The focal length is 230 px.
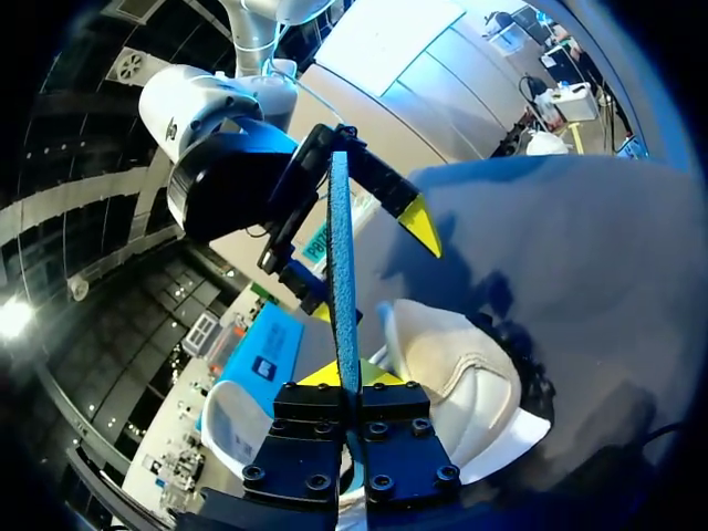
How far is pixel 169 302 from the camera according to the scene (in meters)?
5.547

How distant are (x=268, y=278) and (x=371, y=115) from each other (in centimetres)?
204.0

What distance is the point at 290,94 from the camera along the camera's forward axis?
0.780 feet

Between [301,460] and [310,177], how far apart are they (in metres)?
0.150

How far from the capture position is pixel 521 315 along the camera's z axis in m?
0.152

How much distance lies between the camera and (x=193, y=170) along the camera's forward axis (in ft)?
0.294

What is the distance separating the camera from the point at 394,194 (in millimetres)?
131

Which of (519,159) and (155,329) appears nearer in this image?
(519,159)

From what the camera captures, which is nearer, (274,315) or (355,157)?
(355,157)

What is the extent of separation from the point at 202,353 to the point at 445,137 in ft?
12.238

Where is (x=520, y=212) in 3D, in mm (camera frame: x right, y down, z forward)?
(197, -68, 216)

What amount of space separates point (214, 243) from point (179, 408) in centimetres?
576.1

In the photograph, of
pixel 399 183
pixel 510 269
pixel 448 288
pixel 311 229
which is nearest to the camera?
pixel 399 183

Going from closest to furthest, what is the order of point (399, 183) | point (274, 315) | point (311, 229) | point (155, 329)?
point (399, 183) < point (274, 315) < point (311, 229) < point (155, 329)

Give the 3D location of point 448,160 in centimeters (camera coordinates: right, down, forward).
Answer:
(88.2, -100.8, 184.5)

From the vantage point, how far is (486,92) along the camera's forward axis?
1507mm

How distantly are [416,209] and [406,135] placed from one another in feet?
6.624

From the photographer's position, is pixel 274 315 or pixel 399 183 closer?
pixel 399 183

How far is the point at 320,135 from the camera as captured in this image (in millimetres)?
124

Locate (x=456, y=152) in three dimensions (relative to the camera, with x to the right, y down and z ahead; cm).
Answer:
(96.1, -109.8, 180.7)

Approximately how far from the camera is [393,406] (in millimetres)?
70

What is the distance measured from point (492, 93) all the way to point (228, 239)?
329.6 cm

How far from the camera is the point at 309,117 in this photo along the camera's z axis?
1.712 meters
